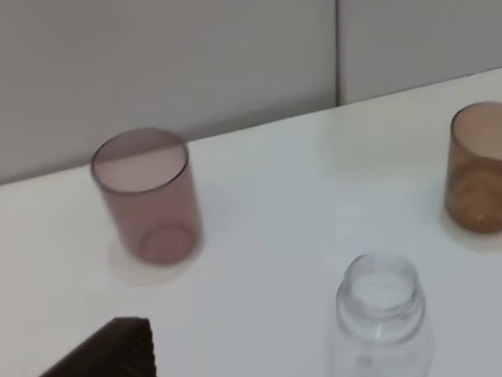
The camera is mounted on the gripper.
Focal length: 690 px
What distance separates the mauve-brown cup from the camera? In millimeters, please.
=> 469 mm
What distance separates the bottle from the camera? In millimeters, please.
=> 473 mm
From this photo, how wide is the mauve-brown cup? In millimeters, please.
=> 61 mm
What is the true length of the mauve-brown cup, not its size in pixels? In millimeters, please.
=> 103 mm
